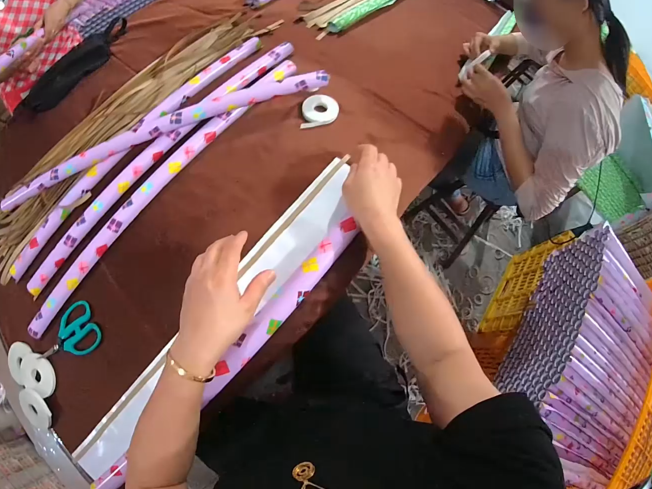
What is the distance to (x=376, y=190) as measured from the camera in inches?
15.65

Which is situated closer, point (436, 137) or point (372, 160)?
point (372, 160)

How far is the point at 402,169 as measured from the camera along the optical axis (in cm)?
51.6

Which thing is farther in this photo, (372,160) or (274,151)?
(274,151)

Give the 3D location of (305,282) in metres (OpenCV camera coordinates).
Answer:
(-0.026, 0.049, 0.395)

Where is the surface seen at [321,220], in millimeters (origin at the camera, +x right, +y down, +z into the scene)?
(-7, -35, 446)

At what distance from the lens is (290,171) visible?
47.3cm

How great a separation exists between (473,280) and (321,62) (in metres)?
1.123

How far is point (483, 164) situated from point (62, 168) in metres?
0.973

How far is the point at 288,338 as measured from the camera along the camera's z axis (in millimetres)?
404

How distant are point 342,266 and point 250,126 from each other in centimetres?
29.0

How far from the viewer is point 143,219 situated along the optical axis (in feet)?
1.354

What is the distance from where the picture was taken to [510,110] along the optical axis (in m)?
0.489

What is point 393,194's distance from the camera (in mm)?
412

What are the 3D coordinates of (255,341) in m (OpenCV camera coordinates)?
(-0.087, 0.124, 0.367)

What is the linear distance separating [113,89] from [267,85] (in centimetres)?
38.2

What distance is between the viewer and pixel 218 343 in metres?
0.270

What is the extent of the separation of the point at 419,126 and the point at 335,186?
0.712ft

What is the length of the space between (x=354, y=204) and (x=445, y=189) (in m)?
0.880

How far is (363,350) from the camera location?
54.1 cm
